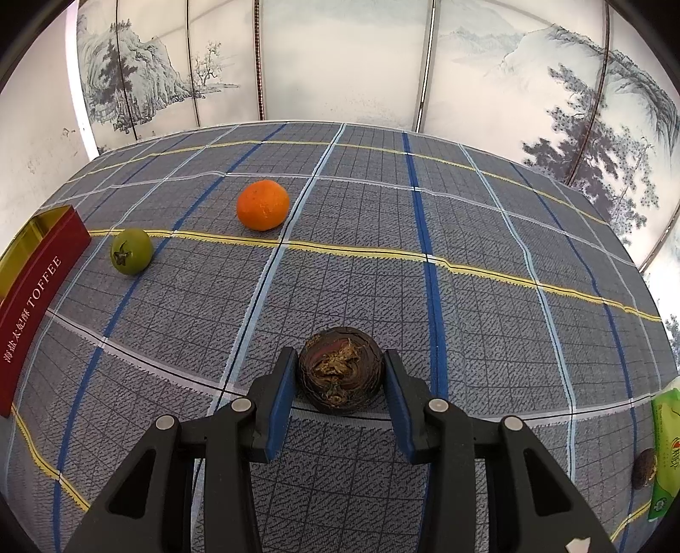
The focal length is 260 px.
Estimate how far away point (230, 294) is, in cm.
15.4
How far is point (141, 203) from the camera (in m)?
0.23
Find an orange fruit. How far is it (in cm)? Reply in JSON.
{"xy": [263, 204], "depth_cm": 17.4}
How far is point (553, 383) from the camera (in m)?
0.12
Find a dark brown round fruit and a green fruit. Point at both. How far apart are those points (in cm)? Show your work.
Dark brown round fruit: pixel (341, 367), depth ≈ 10.2 cm
Green fruit: pixel (131, 248), depth ≈ 14.3 cm
Offset in the image plane ≈ 16.0 cm
Depth offset = 14.3 - 10.2 = 4.1 cm
Distance = √(offset in the image plane² + depth offset²) = √(16.0² + 4.1²) = 16.5 cm
